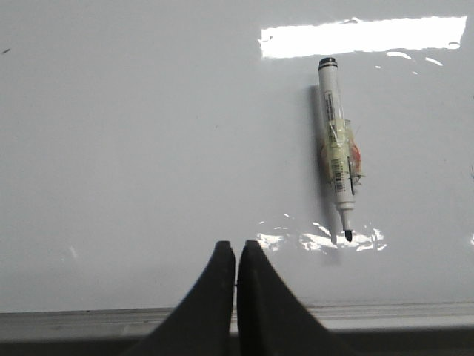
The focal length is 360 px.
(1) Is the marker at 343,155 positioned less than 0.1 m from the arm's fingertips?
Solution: no
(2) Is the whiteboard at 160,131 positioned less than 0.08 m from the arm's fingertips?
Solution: no
